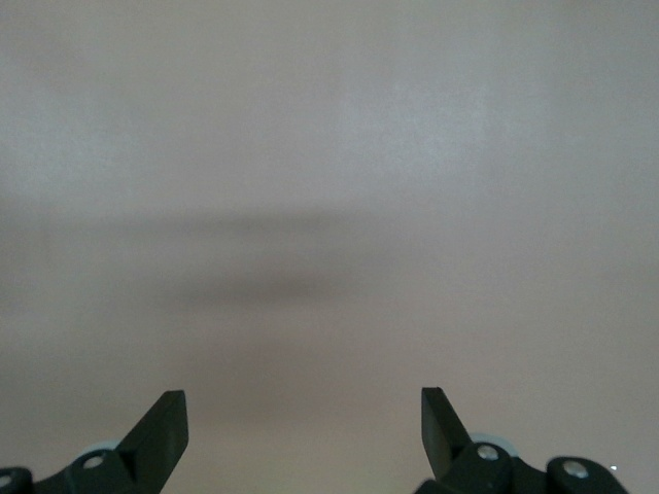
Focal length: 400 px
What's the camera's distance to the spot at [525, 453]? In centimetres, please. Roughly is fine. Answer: 62 centimetres
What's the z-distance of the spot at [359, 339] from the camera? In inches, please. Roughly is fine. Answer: 24 inches
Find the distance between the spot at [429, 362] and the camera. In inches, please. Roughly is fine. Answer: 24 inches
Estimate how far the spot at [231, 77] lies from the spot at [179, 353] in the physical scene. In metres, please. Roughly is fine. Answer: 0.42 metres
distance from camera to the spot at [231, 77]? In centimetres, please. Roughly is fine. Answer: 54 centimetres
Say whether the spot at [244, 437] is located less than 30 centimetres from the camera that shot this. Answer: nope
